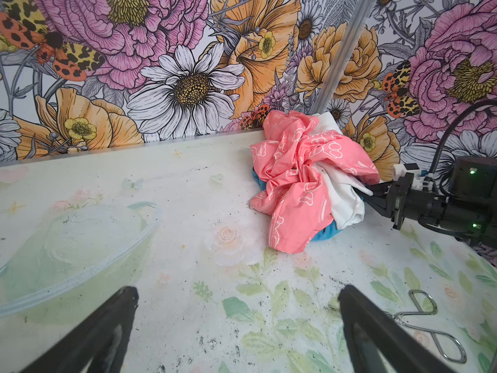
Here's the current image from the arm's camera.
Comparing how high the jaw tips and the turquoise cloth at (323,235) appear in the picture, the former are lower.
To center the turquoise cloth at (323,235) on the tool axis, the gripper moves 189 millimeters right and 215 millimeters down.
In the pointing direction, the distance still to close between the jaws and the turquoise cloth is 292 millimeters.
